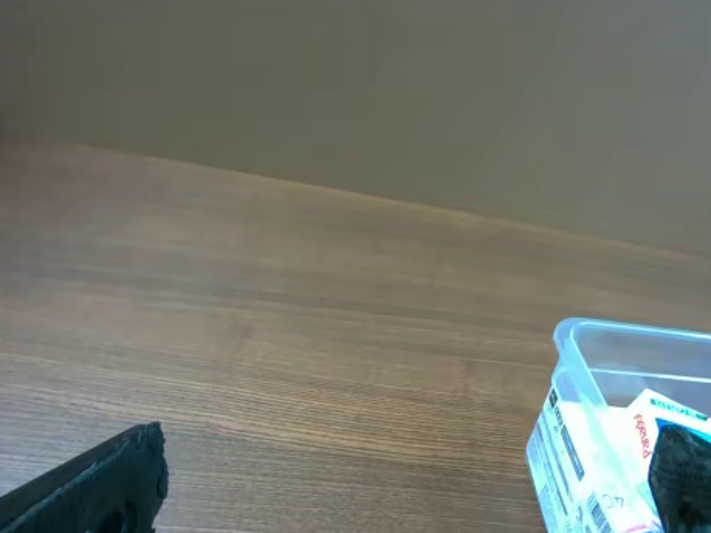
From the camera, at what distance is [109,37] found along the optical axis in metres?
0.553

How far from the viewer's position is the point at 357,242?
1.705ft

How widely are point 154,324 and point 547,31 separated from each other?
44.9 cm

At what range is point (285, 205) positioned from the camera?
1.871 ft

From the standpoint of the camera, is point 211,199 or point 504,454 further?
point 211,199

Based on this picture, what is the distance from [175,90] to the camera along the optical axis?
575mm

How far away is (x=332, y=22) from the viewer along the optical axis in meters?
0.511

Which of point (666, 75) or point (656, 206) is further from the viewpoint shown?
point (656, 206)

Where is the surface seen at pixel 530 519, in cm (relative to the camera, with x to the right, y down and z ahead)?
(9.9, 14.4, 27.2)

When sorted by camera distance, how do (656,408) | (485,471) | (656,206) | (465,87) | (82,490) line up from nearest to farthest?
(82,490) → (656,408) → (485,471) → (465,87) → (656,206)

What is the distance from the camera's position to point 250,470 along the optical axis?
284mm

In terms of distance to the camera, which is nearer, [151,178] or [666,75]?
[666,75]

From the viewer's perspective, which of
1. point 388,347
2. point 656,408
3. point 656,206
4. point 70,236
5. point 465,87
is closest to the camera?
point 656,408

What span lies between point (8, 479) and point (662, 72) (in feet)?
2.035

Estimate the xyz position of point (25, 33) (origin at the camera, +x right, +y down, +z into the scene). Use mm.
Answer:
(-341, -243, 565)

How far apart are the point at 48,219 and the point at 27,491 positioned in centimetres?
47.6

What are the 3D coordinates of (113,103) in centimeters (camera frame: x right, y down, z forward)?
(-26.7, -18.2, 59.4)

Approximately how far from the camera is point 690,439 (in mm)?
78

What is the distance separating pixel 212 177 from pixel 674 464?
23.08 inches

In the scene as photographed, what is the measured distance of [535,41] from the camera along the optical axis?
0.493 meters

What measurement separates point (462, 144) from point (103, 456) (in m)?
0.534

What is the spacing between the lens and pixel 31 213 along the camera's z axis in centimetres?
48.6

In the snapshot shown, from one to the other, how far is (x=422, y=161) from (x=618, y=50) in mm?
235
